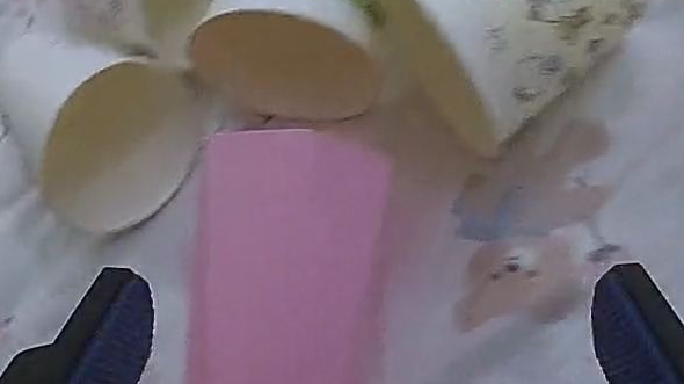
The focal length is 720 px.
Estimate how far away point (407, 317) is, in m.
0.23
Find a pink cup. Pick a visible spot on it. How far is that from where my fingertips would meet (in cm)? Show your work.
Where the fingertips would meet: pixel (377, 286), depth ~ 12.9 cm
Pink cup: pixel (293, 205), depth ~ 20.7 cm
Ahead = object depth - fingertip depth = 20.7 - 12.9 = 7.8 cm
Right of the fingertips ~ -2.4 cm
Down from the fingertips ~ -0.3 cm
Straight-line distance = sqrt(ahead**2 + right**2 + down**2) = sqrt(7.8**2 + (-2.4)**2 + (-0.3)**2) = 8.2 cm
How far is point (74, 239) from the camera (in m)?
0.29
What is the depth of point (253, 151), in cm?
21.2
